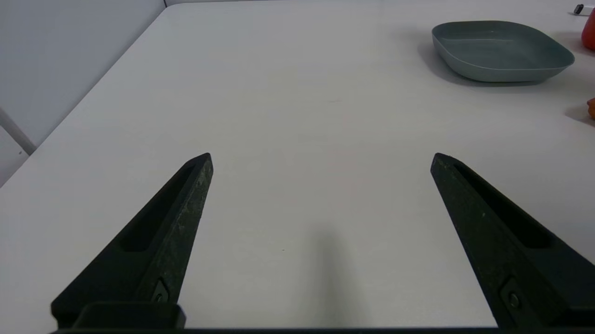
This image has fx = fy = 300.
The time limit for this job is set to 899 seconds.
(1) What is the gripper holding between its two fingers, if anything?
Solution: Nothing, it's empty
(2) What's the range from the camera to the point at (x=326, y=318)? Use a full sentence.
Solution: Judging by eye, the point at (x=326, y=318) is 161 mm from the camera.
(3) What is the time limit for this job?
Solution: The time limit for this job is 899 seconds.
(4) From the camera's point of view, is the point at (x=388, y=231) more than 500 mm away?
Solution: no
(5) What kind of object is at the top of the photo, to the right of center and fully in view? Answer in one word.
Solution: Bowl
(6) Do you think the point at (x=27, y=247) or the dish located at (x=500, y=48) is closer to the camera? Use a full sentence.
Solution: The point at (x=27, y=247) and the dish located at (x=500, y=48) differ in depth, and the closer of them is the point at (x=27, y=247).
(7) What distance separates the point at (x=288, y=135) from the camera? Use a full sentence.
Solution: Along the camera's viewing axis, the point at (x=288, y=135) is 273 mm out.
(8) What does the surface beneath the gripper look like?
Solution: It is a plain, smooth white tabletop.
